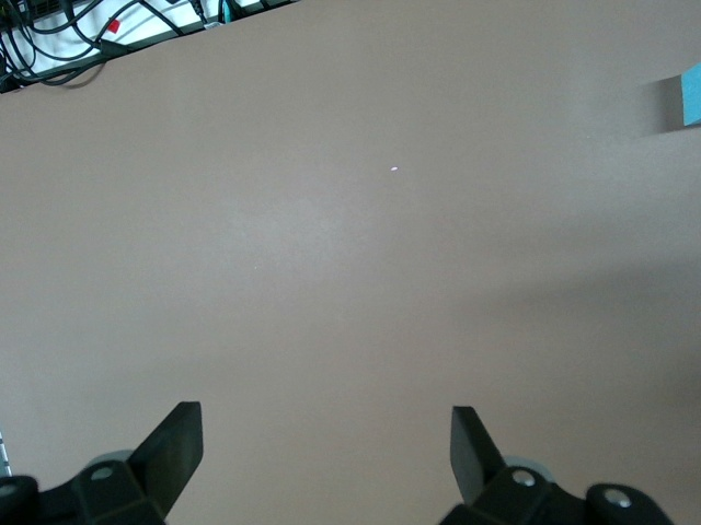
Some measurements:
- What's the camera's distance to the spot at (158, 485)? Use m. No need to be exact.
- 0.12 meters or so.
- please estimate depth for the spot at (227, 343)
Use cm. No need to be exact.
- It's about 62 centimeters away.
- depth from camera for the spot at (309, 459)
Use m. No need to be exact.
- That's 0.61 meters.
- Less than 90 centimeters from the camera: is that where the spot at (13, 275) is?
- Yes.
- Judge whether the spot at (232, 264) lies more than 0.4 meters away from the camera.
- Yes.
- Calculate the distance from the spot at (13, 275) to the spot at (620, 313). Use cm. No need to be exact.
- Around 89 centimeters.
